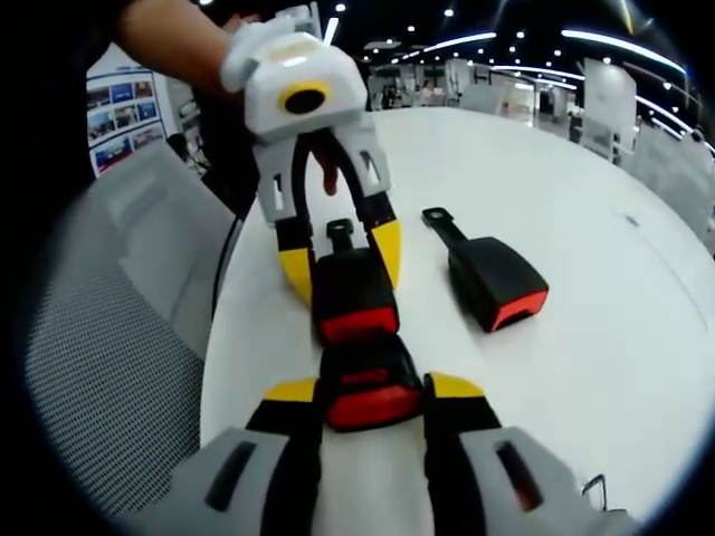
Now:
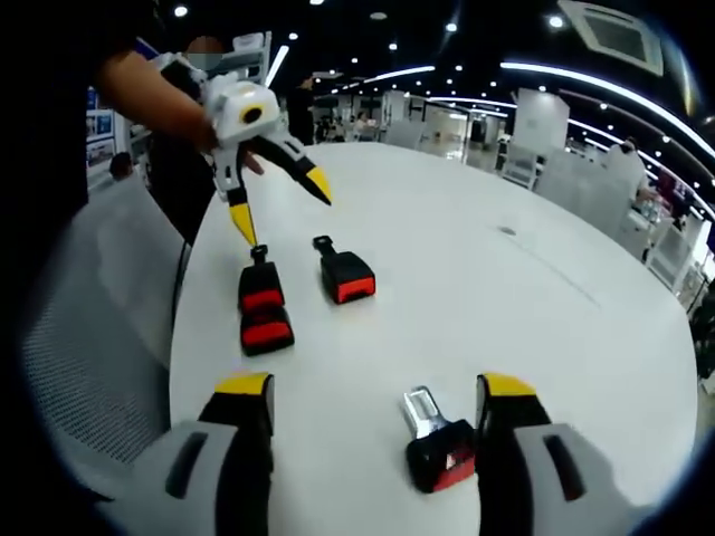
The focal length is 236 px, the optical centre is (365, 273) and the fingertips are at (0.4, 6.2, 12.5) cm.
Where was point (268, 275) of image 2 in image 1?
[366, 273]
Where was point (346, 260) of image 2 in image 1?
[493, 254]
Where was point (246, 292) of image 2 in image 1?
[328, 309]
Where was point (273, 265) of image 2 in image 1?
[370, 254]
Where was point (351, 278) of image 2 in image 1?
[515, 292]
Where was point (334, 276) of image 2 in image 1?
[482, 281]
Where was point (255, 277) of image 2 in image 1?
[341, 277]
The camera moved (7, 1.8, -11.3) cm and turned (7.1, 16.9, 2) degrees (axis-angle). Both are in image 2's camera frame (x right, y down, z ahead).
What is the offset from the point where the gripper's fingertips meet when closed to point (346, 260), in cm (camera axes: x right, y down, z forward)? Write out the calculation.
Same point in image 1: (493, 254)
Lens distortion: too large to triangulate
Depth by eye ~ 28.4 cm
Right of the camera = (x - centre x) * depth / focal length = (346 - 365) * 28.4 / 236 = -2.3 cm
Down from the camera = (y - centre y) * depth / focal length = (260 - 273) * 28.4 / 236 = -1.6 cm
Offset = (right, down, depth) - fingertips = (-2.3, -1.6, 28.4) - (0.4, 6.2, 12.5) = (-2.7, -7.8, 15.9) cm
Between the fingers? no
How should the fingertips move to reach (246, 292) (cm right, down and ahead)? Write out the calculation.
Same point in image 1: (328, 309)
Lens distortion: small
Corrected for the turn = (328, 309) rotated by (-7.1, -16.9, -2) degrees = (251, 348)
Shift in y = 348 - 292 = 56 px
Pixels from centre = 348 - 273 = 75 px
Depth = (focal length * move down - pixels from centre * move ahead) / shift = (236 * 1.8 - 75 * (-11.3)) / 56 = (424.8 - (-847.5)) / 56 = 1272.3 / 56 = 22.7 cm
Right of the camera ~ -12.7 cm
Down from the camera ~ 1.9 cm
Offset = (right, down, depth) - fingertips = (-12.7, 1.9, 22.7) - (0.4, 6.2, 12.5) = (-13.1, -4.3, 10.2) cm
Between the fingers? no
